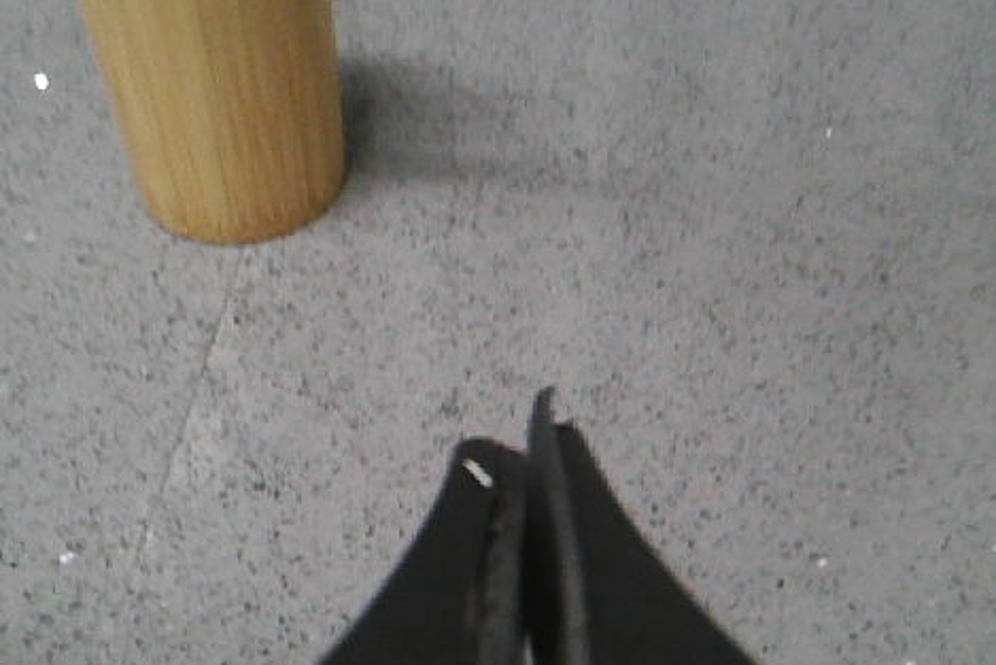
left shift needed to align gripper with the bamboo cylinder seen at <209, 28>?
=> yes
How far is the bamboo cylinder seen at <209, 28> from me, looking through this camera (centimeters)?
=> 31.6 cm
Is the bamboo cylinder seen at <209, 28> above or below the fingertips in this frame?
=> above
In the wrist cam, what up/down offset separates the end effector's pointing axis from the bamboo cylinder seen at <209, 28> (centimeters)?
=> up: 1.6 cm
